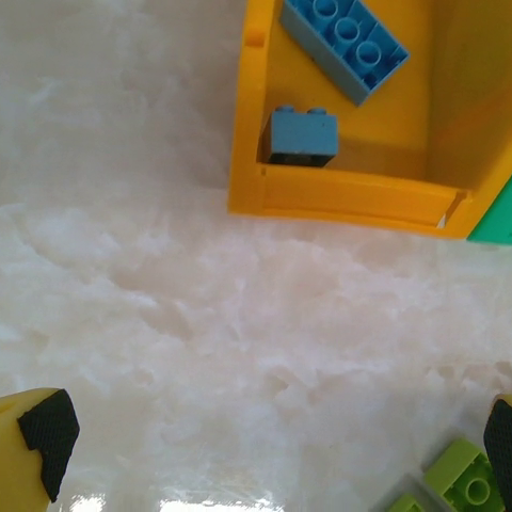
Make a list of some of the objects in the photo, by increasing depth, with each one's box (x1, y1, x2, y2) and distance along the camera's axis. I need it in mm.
- blue toy brick: [262, 106, 339, 167], 194 mm
- lime green toy brick: [425, 439, 505, 512], 213 mm
- blue toy brick: [279, 0, 409, 106], 220 mm

